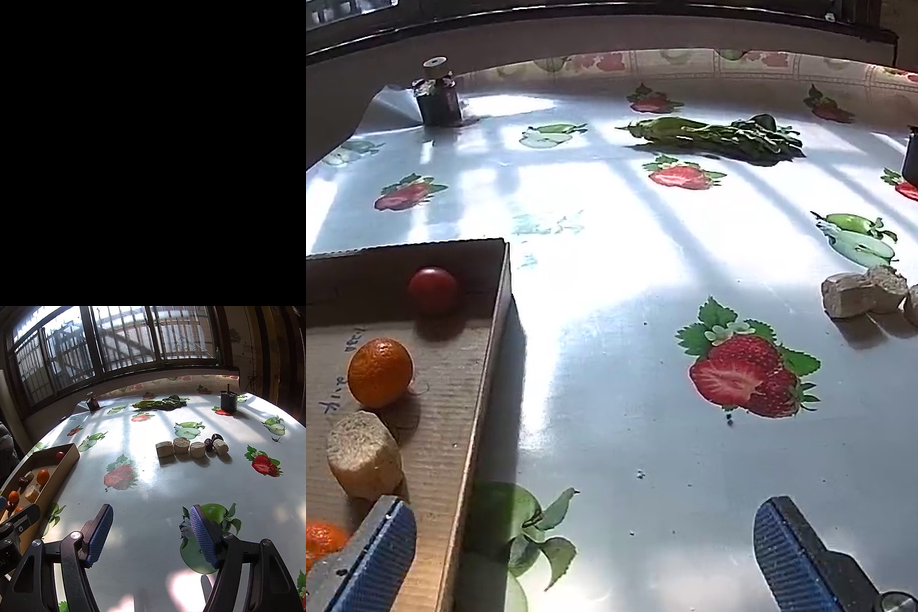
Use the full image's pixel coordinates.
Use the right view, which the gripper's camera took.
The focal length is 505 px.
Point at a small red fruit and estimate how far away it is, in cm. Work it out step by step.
Pixel: (433, 291)
Edges: (432, 267), (437, 318)
Span in the image = √((437 - 432)² + (318 - 267)²) = 51 px
Actual span ≈ 3.1 cm
Distance = focal length · actual span / span in the image = 505 · 3.1 / 51 = 30.7 cm
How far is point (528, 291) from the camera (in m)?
0.318
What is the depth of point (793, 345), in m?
0.269
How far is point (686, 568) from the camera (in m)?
0.182
